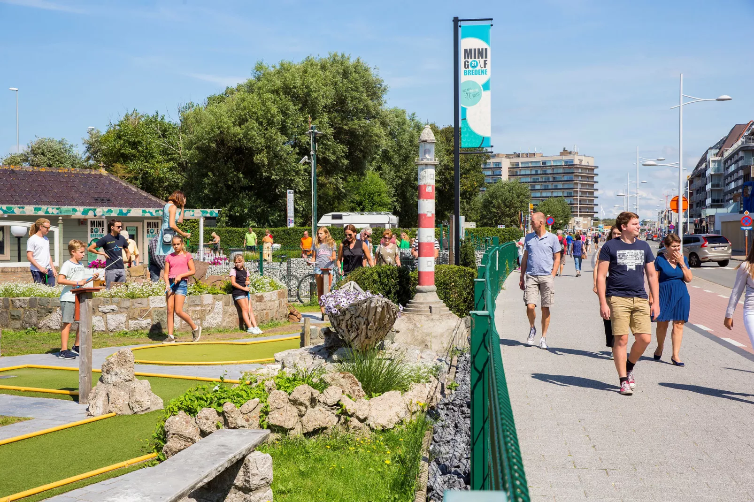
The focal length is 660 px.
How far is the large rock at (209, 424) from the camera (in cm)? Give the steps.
Edge pixels: (201, 408), (213, 432)
Real size ≈ 20.0 cm
Size in the image = sqrt((213 - 201)^2 + (432 - 408)^2) = 27 px
Depth = focal length * real size / size in the image = 660 * 20.0 / 27 = 488.9 cm
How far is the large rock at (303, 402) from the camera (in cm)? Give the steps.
Edge pixels: (298, 411), (319, 393)
Real size ≈ 23.5 cm
Size in the image = sqrt((319 - 298)^2 + (411 - 393)^2) = 28 px
Depth = focal length * real size / size in the image = 660 * 23.5 / 28 = 553.9 cm
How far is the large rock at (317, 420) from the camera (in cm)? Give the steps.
Edge pixels: (302, 426), (337, 417)
Real size ≈ 30.5 cm
Size in the image = sqrt((337 - 302)^2 + (426 - 417)^2) = 36 px
Depth = focal length * real size / size in the image = 660 * 30.5 / 36 = 559.2 cm
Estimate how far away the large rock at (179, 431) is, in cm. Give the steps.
Edge pixels: (162, 451), (199, 431)
Real size ≈ 31.7 cm
Size in the image = sqrt((199 - 162)^2 + (451 - 431)^2) = 42 px
Depth = focal length * real size / size in the image = 660 * 31.7 / 42 = 498.1 cm
